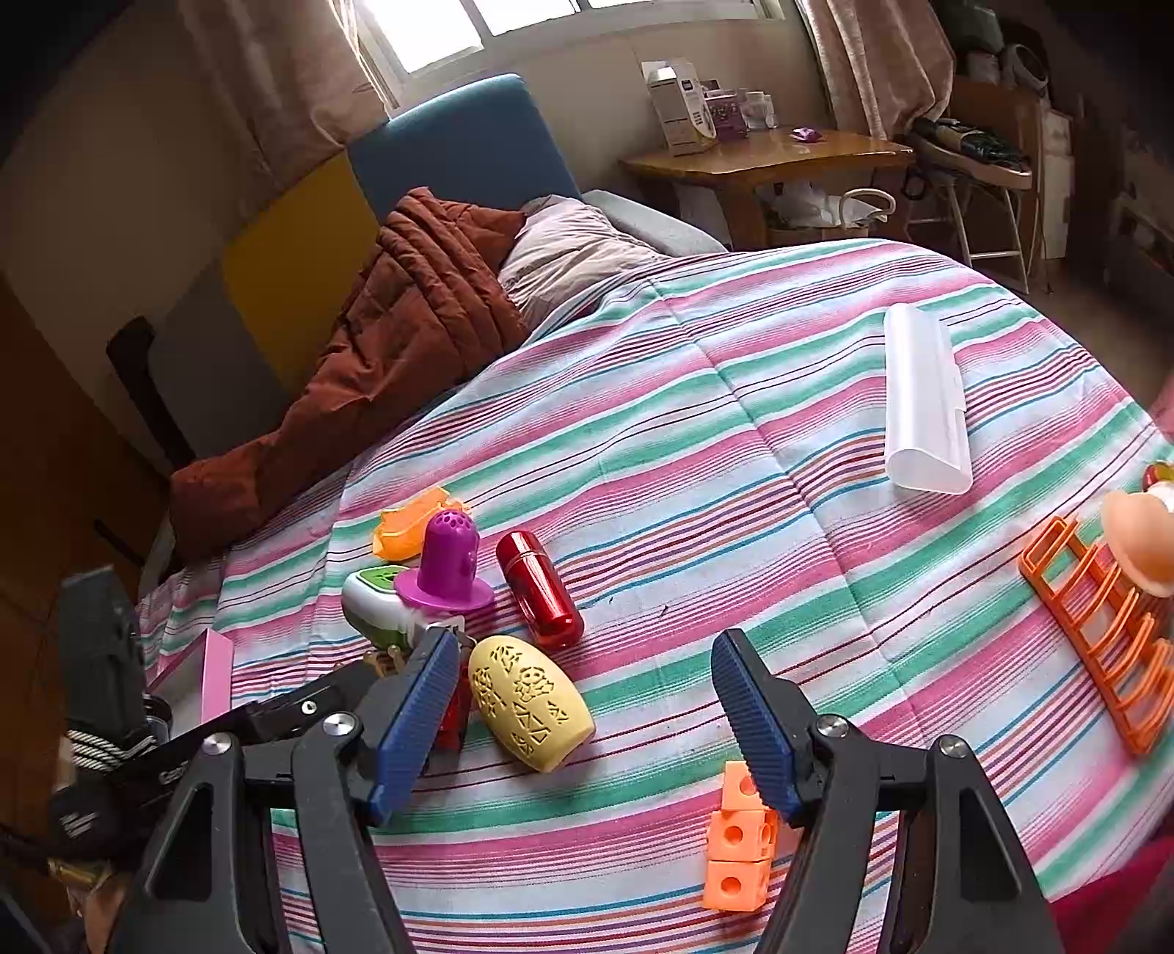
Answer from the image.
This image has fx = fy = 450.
1. Tell me whether the orange cubes seen at 738,837 has to head closer to the camera or farther from the camera to reach the yellow egg-shaped case seen at 533,701.
1) closer
2) farther
2) farther
2. In terms of the image's left and right, which way does the red capsule seen at 540,588 go to reach the orange cubes seen at 738,837?
1) left
2) right
2) right
3. Given a maximum jaw aperture of 0.04 metres, is the red capsule seen at 540,588 narrow enough to be grasped between the jaws?
1) Yes
2) No
1) Yes
4. The orange cubes seen at 738,837 doesn't move. Which direction in the frame, up or down, does the red capsule seen at 540,588 have to travel to reach it?
1) down
2) up
1) down
5. i need to know: does the red capsule seen at 540,588 go farther from the camera or closer to the camera when it's moved to the orange cubes seen at 738,837?
1) farther
2) closer
2) closer
6. To reach the orange cubes seen at 738,837, which way would the yellow egg-shaped case seen at 533,701 need to slide across the image, right or left?
1) left
2) right
2) right
